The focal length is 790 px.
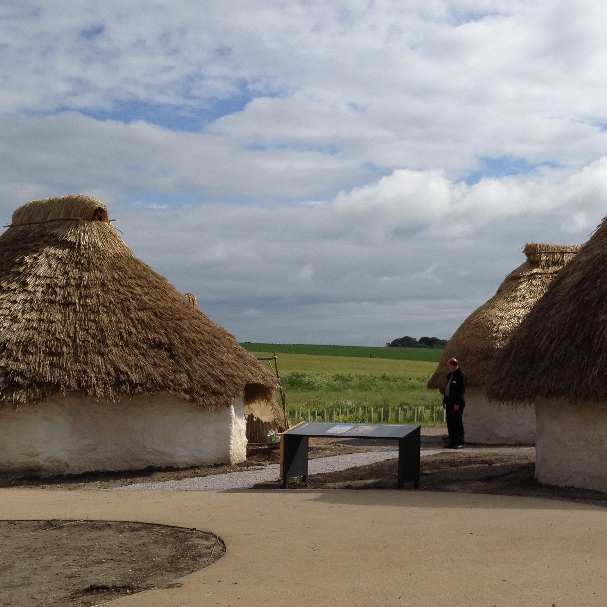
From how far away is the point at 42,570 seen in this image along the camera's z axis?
6.65 metres

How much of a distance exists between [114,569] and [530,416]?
13.0 m

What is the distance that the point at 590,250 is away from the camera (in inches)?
459

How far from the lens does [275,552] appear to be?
6821 mm

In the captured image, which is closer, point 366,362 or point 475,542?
point 475,542

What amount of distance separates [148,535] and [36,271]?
25.6 ft

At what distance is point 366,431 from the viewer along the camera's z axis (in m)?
11.1

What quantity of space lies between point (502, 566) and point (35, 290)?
33.8 ft

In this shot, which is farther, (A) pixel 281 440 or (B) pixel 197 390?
(B) pixel 197 390

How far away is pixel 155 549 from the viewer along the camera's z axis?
7.22 meters

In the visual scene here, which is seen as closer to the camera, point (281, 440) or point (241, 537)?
point (241, 537)

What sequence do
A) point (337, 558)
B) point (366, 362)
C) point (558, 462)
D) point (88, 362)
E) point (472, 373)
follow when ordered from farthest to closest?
point (366, 362) > point (472, 373) > point (88, 362) > point (558, 462) > point (337, 558)

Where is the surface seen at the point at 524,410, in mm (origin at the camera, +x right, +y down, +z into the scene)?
(4935, 2394, 17587)

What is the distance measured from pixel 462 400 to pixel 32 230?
9358mm

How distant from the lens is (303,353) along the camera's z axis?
71.2 meters

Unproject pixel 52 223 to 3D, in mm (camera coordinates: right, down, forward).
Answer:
(-5003, -1583, 15724)

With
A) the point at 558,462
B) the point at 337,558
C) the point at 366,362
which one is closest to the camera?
the point at 337,558

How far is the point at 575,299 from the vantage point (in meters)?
10.7

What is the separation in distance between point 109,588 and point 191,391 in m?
7.48

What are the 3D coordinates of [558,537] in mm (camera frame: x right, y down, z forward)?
(2263, 2070, 6949)

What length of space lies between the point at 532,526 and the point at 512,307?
12.2 metres

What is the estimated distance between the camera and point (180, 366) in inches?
534

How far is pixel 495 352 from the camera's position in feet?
60.4
